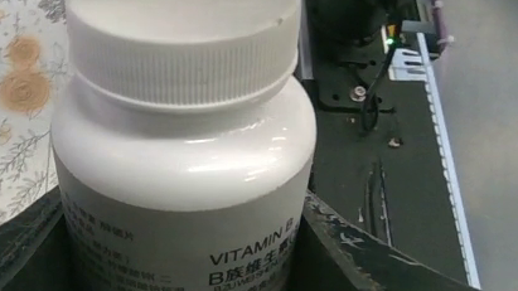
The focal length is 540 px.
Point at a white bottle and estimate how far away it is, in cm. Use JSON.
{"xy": [182, 130], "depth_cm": 8.4}
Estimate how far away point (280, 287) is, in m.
0.113
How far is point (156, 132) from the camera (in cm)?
8.4
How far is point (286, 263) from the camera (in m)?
0.110
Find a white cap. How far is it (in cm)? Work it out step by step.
Position in the image: (182, 15)
Opposite edges: (68, 29), (299, 29)
Size in the image = 299 - 68 = 231 px
Real size ≈ 3.6 cm
Distance = focal length × real size / size in the image = 540 × 3.6 / 231 = 8.4 cm
